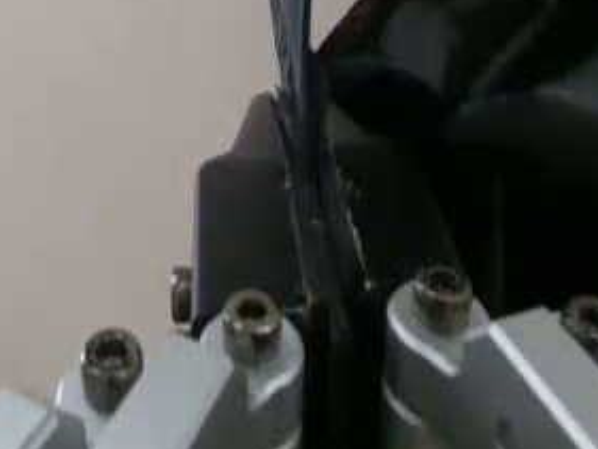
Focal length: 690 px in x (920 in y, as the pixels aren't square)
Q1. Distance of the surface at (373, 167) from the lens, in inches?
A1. Approximately 4.9 in.

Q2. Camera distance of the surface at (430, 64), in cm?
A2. Approximately 14.6 cm.

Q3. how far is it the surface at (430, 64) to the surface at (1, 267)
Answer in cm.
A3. Approximately 41.9 cm.

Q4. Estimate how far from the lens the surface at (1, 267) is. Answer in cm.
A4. Approximately 48.4 cm.

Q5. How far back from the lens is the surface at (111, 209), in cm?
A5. Approximately 43.2 cm.

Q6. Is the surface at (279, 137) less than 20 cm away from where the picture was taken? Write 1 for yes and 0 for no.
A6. 1

